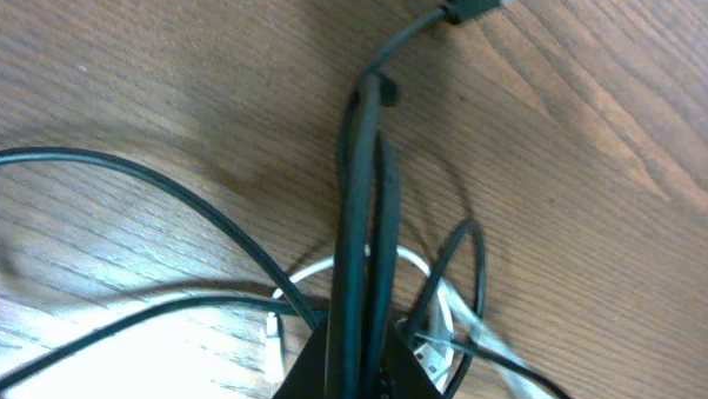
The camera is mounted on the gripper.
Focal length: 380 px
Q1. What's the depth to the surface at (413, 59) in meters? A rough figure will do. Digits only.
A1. 0.17

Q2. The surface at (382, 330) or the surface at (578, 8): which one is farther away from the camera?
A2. surface at (578, 8)

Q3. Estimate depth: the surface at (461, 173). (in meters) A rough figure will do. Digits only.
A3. 0.18

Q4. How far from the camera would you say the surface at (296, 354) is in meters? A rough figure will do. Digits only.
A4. 0.16

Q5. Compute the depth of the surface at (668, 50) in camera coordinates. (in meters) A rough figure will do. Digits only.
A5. 0.23

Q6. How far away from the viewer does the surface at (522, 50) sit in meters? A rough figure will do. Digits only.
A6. 0.19

